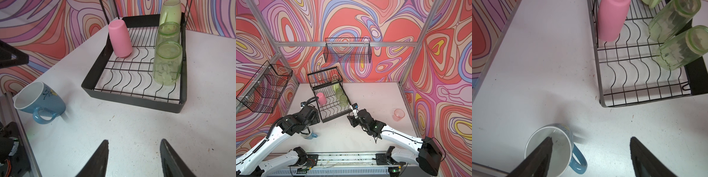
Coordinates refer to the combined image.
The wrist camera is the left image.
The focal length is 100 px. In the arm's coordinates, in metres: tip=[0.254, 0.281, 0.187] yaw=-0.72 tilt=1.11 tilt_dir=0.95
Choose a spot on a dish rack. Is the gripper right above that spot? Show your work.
Dish rack: at (134, 104)
Spot straight below the gripper: (145, 157)
Gap right in the picture ≈ -0.017 m
Gap up in the picture ≈ 0.114 m
Picture right, in the arm's axes = (cos(yaw), sin(yaw)) = (cos(-0.72), sin(-0.72)) = (0.752, -0.659)
Picture up, in the arm's axes = (-sin(yaw), cos(yaw)) = (0.659, 0.752)
Move = gap right × picture right + gap up × picture up = -0.017 × (0.752, -0.659) + 0.114 × (0.659, 0.752) = (0.062, 0.097) m
Goal = tip + move = (0.254, 0.281) + (0.062, 0.097) = (0.316, 0.378) m
Distance to move = √(0.062² + 0.097²) = 0.115 m
Lined up (within 0.02 m)? 0.115 ≥ 0.02, so no
